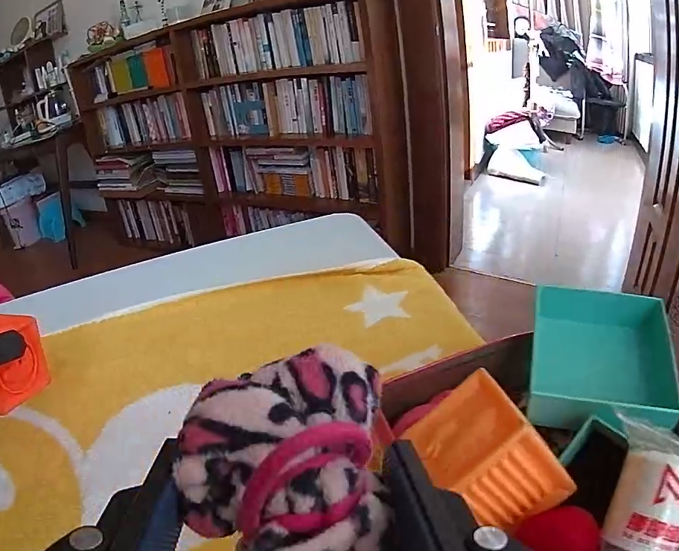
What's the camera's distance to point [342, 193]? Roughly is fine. 1.67 metres.
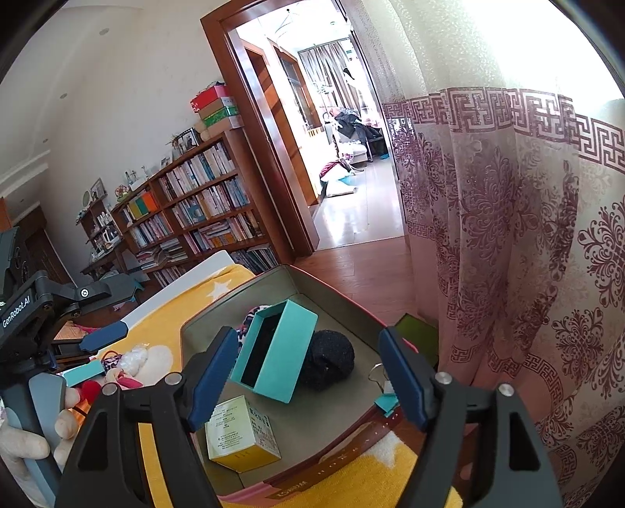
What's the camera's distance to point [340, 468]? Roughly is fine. 0.13 metres.
